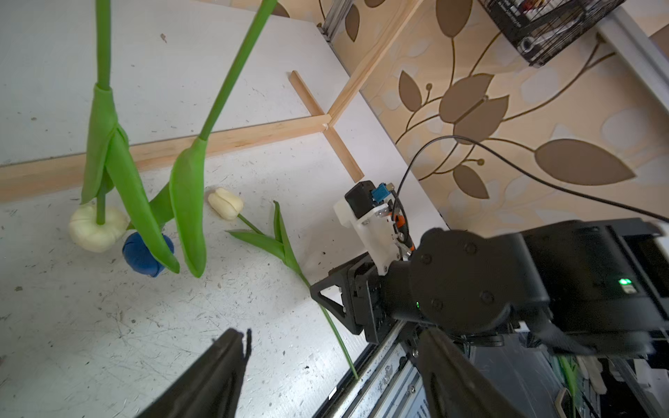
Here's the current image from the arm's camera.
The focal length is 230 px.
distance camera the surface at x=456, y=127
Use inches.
approximately 24.3 inches
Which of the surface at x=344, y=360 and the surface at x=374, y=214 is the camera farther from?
the surface at x=344, y=360
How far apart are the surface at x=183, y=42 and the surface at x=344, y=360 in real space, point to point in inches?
approximately 22.6 inches
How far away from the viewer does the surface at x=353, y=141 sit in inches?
approximately 22.2 inches
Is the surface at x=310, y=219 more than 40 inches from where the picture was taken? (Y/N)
N
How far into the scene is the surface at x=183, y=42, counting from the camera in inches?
approximately 16.7 inches
